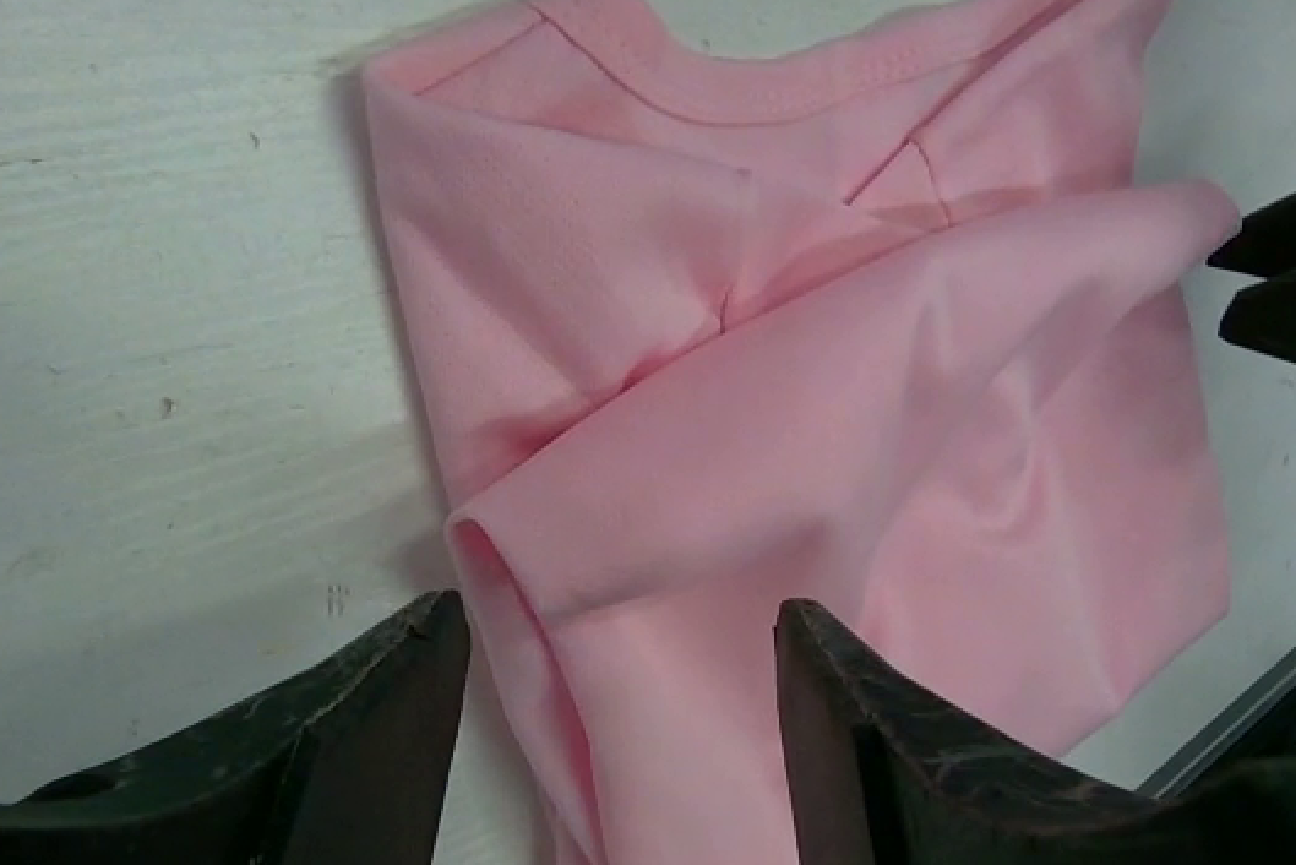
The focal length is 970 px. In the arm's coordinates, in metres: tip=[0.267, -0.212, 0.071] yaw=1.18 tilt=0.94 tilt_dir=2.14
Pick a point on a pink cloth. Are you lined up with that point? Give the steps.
Pink cloth: pixel (819, 324)
Going straight down, the gripper lands at: (529, 588)
Error right in the picture ≈ 0.067 m
Error up in the picture ≈ 0.047 m
Picture right, in the arm's axes = (cos(yaw), sin(yaw)) = (cos(1.18), sin(1.18)) = (0.381, 0.925)
Picture up, in the arm's axes = (-sin(yaw), cos(yaw)) = (-0.925, 0.381)
Move = error right * picture right + error up * picture up = 0.067 * (0.381, 0.925) + 0.047 * (-0.925, 0.381) = (-0.018, 0.080) m
Goal = tip + move = (0.267, -0.212) + (-0.018, 0.080) = (0.249, -0.132) m
Length of the move = sqrt((-0.018)^2 + 0.080^2) = 0.082 m
Lined up (within 0.02 m)? 0.082 >= 0.02, so no
